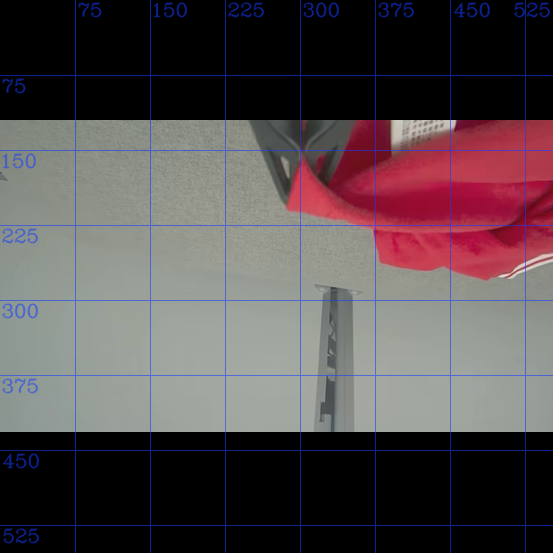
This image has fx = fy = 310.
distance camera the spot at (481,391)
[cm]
63.0 centimetres
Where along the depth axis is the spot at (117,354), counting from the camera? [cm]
64.1 centimetres
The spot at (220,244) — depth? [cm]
36.6 centimetres
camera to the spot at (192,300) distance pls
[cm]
70.4 centimetres
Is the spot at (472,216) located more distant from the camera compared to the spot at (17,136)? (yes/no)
no
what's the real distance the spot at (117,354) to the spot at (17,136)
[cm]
46.7 centimetres
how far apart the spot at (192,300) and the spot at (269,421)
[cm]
29.2 centimetres
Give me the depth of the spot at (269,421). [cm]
60.2 centimetres
